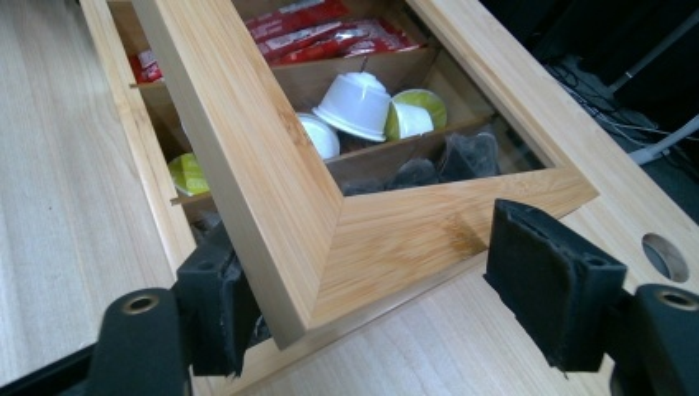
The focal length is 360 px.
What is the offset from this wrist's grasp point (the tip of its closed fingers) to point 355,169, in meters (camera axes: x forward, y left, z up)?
(0.090, 0.005, 0.023)

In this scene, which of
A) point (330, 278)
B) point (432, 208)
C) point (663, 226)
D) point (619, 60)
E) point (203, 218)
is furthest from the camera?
point (619, 60)

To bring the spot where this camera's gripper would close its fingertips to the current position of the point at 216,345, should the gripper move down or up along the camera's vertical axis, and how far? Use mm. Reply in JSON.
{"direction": "down", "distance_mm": 22}

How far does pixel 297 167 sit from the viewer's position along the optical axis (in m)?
0.087

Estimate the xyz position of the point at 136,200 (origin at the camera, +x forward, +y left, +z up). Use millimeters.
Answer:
(220, 131, -2)

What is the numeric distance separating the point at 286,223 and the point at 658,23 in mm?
2254

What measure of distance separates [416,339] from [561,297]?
0.171 metres

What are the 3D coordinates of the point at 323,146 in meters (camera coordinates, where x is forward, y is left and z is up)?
(0.214, 0.015, 0.031)

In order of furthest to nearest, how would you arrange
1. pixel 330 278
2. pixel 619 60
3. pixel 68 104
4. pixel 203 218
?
pixel 619 60 > pixel 68 104 > pixel 203 218 > pixel 330 278

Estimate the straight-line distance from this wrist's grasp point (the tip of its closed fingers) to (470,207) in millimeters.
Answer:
36

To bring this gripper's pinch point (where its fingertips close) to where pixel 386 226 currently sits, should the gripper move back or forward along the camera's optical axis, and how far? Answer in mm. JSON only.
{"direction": "back", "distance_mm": 21}

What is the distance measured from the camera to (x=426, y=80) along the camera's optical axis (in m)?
0.284

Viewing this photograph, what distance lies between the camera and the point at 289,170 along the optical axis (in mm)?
85

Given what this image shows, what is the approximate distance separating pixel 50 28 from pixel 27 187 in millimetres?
142

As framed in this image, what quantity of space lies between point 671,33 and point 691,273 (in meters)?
1.887

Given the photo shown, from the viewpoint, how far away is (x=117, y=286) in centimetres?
19.3

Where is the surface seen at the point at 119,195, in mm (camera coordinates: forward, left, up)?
(219, 141, 1)

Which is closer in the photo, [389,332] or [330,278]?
[330,278]

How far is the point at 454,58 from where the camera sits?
0.265 m

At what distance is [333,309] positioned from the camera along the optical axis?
7.2 cm

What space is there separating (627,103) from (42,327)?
2311 millimetres

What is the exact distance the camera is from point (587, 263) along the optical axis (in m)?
0.066

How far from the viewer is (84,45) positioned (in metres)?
0.269

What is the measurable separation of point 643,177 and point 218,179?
0.477m

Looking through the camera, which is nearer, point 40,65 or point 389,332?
point 389,332

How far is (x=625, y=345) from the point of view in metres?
0.063
